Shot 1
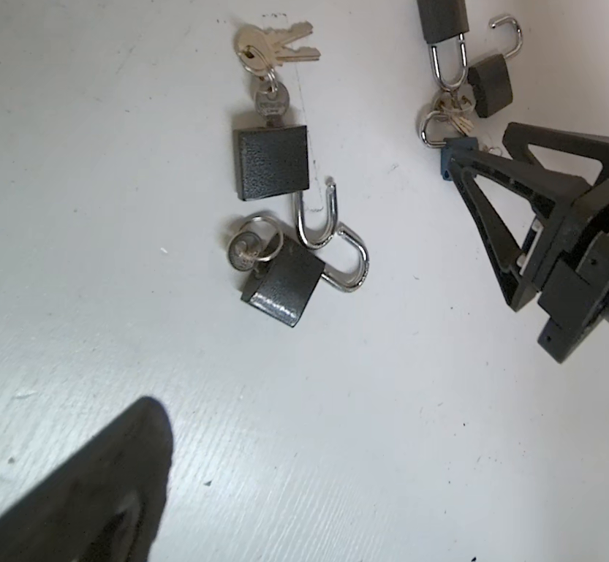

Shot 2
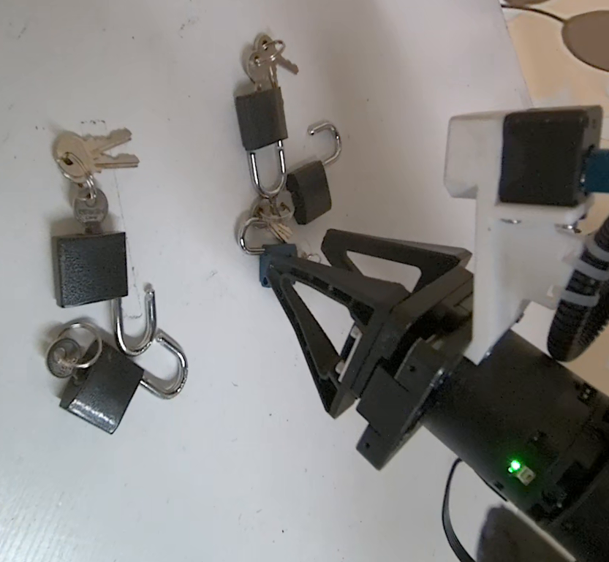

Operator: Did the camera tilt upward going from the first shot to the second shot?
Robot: Yes.
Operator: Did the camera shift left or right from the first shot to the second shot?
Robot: Right.
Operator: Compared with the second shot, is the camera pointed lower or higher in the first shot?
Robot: Lower.
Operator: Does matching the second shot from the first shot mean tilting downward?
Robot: No.
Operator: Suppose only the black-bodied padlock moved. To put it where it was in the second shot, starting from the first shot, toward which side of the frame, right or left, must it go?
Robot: Left.
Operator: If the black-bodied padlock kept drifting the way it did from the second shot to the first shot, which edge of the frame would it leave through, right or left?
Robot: Right.
